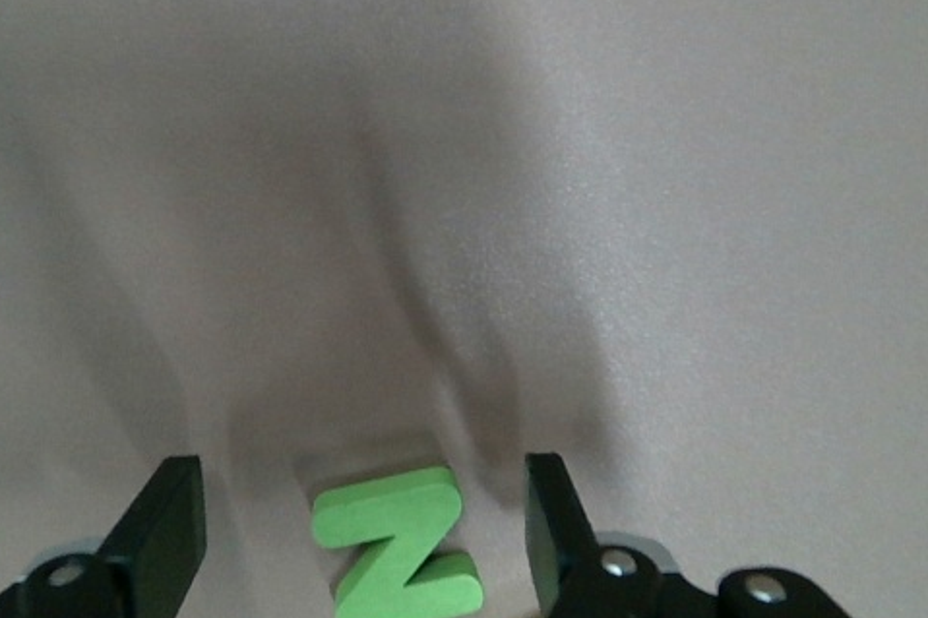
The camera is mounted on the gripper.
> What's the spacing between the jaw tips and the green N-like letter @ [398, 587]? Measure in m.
About 0.022m.
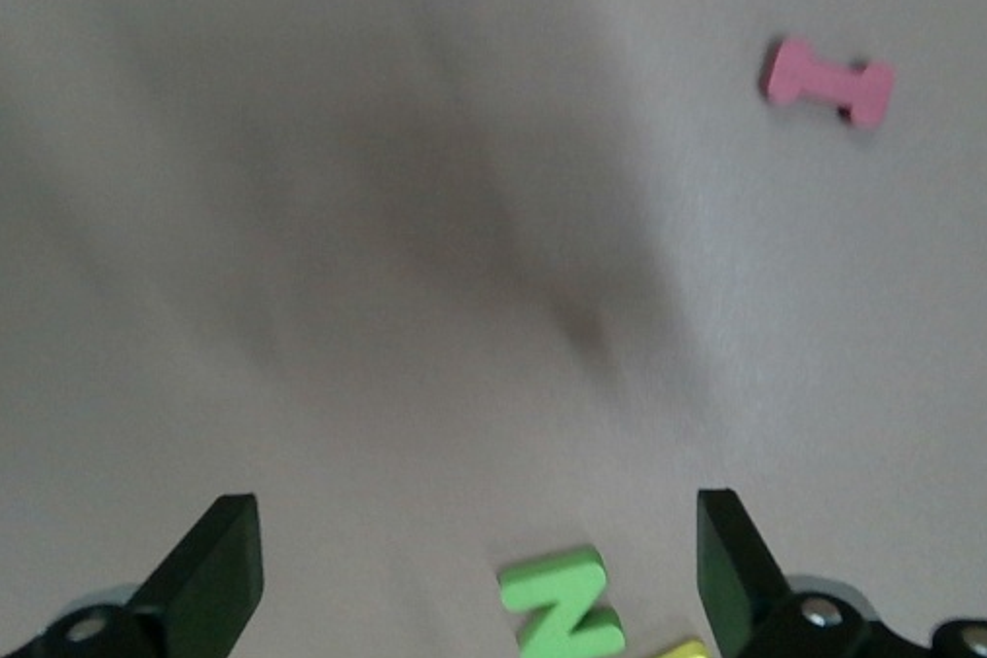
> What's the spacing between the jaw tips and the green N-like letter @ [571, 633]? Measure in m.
About 0.084m.
